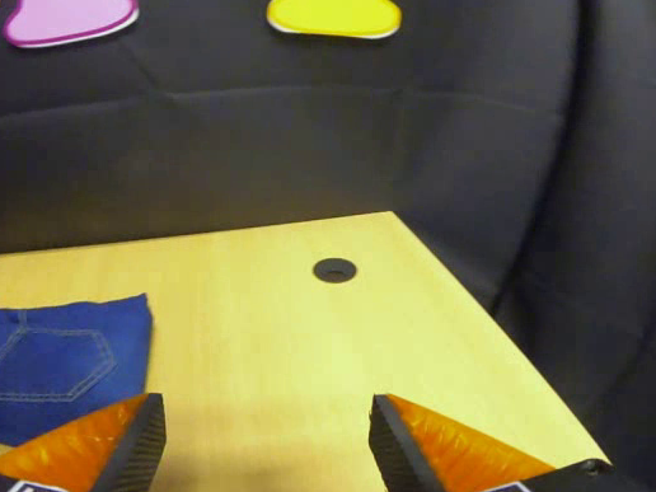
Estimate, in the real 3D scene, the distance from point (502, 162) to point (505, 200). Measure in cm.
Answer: Somewhere around 7.7 centimeters.
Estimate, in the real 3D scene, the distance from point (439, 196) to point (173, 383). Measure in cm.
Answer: Somewhere around 50.8 centimeters.
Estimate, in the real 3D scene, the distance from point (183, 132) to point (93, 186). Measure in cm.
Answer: Somewhere around 16.1 centimeters.
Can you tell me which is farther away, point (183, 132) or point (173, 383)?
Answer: Point (183, 132) is further.
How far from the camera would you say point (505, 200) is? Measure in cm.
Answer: 64.0 centimeters.
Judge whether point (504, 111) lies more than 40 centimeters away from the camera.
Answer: Yes
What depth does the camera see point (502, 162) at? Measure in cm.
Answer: 60.0 centimeters or so.
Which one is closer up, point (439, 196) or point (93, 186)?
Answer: Point (93, 186) is closest.
